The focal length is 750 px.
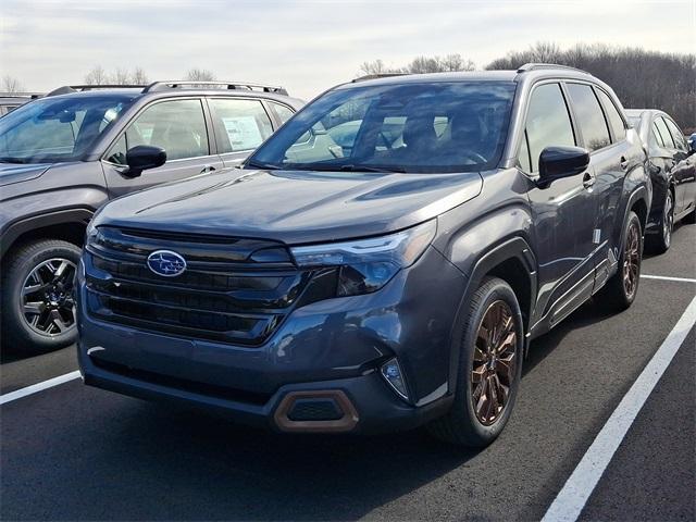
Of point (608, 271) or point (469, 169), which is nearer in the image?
point (469, 169)

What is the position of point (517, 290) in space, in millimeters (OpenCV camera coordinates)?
(900, 159, 3967)

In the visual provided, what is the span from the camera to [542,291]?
160 inches

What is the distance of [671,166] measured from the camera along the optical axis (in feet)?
28.9

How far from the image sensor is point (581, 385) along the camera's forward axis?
4.45 m

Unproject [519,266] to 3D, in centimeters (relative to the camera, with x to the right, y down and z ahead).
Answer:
(88, 3, 383)

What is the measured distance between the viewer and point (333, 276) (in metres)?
2.94

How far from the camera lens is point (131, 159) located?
523 cm

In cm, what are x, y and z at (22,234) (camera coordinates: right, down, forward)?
(-221, -18, 507)

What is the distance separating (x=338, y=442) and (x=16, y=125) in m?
4.10

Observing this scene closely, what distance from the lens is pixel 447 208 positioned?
128 inches

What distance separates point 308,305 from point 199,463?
3.69 ft

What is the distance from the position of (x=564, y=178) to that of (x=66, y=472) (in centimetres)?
308

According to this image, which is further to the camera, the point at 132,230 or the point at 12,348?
the point at 12,348

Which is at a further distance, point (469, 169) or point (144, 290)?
point (469, 169)

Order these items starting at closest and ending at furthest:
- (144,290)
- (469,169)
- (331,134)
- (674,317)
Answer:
1. (144,290)
2. (469,169)
3. (331,134)
4. (674,317)

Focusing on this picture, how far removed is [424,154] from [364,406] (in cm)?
165

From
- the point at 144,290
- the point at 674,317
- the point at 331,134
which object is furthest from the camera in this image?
the point at 674,317

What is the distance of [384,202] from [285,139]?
165 cm

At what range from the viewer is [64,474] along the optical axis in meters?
3.44

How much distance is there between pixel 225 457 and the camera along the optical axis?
3.58m

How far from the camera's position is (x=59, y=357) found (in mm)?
5176

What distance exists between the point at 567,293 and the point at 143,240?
2.56m
